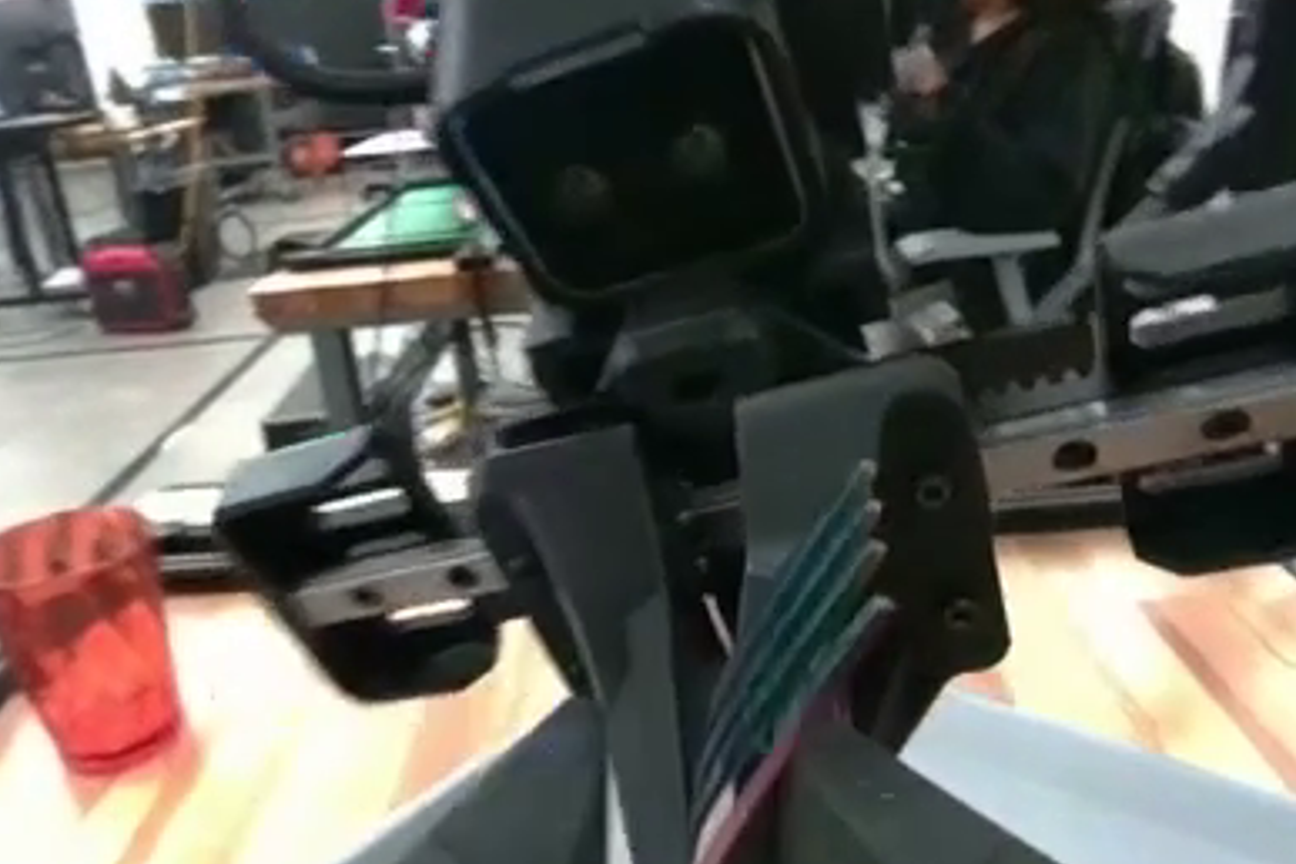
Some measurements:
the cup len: 133mm.
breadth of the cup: 76mm.
